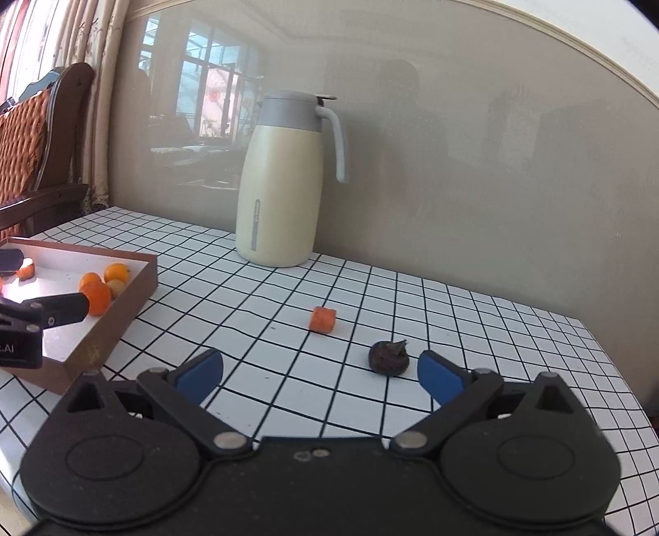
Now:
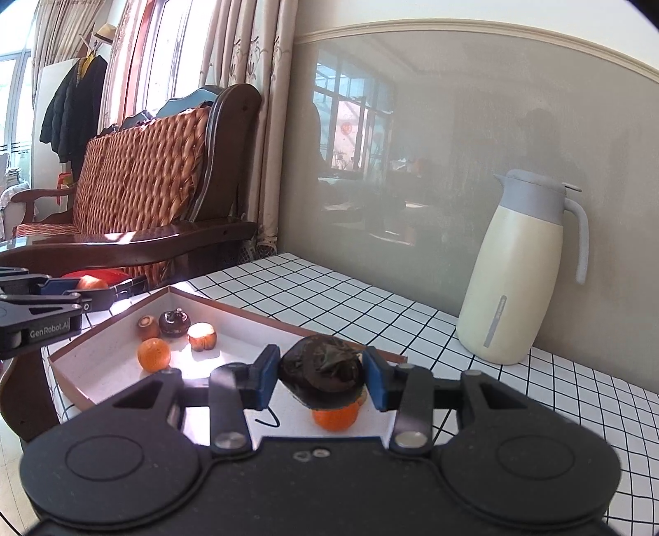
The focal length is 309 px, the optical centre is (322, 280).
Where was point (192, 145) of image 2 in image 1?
[37, 123]
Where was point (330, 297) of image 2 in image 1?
[134, 232]
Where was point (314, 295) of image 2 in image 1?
[121, 233]
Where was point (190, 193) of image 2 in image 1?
[35, 166]
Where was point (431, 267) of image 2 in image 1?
[223, 196]
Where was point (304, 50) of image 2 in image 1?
[134, 25]
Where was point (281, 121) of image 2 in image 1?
[108, 90]
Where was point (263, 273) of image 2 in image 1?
[87, 223]
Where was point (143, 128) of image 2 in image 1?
[6, 115]
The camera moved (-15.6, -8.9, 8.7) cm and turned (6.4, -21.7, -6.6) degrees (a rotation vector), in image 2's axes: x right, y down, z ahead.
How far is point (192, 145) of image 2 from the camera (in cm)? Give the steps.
In image 1: (37, 123)
Lens distortion: too large to triangulate
Estimated depth ≈ 63.6 cm
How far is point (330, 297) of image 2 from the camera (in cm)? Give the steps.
In image 1: (134, 232)
Lens distortion: too large to triangulate
Estimated depth ≈ 54.6 cm
